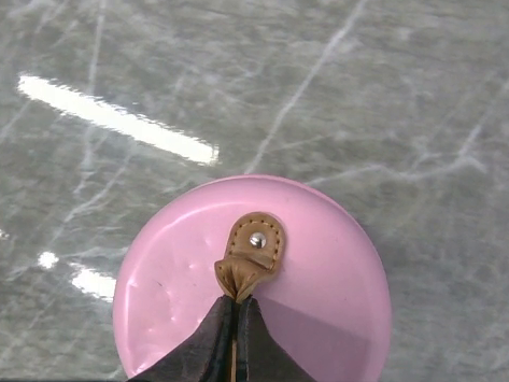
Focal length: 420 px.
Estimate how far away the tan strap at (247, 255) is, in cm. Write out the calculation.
Physical size: about 2.1 cm
Edge pixels: (227, 246), (278, 270)
Size in pixels = sqrt((278 - 227)^2 + (270 - 246)^2) = 56 px
Depth = focal length * physical size / size in pixels = 420 * 2.1 / 56 = 15.8 cm
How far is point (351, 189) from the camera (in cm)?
30.3
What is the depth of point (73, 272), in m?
0.326
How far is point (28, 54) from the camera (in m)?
0.306
